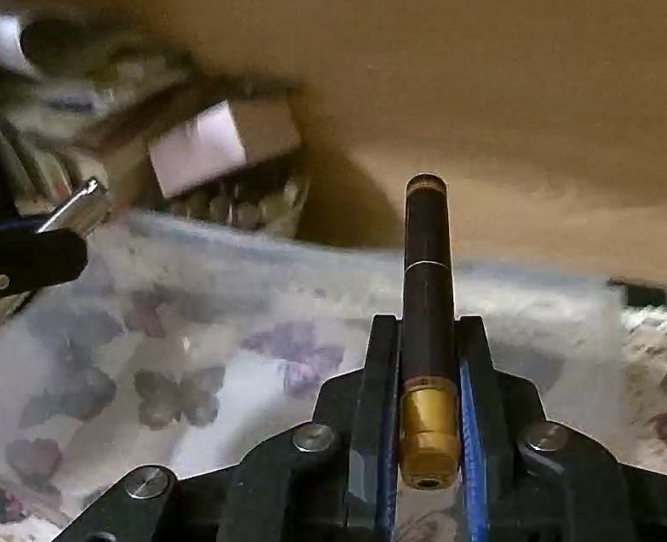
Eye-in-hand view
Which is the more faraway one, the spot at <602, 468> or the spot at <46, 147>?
the spot at <46, 147>
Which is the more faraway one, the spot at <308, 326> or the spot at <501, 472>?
the spot at <308, 326>
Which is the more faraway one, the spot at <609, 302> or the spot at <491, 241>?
the spot at <491, 241>
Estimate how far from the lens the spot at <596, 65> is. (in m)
0.251m
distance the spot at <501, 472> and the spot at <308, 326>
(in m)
0.236m
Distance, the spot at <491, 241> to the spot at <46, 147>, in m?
0.300m
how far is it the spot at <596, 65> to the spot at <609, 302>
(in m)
0.139m
